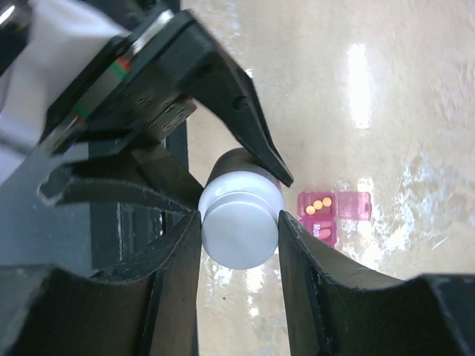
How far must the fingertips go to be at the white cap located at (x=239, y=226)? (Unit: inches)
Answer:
0.3in
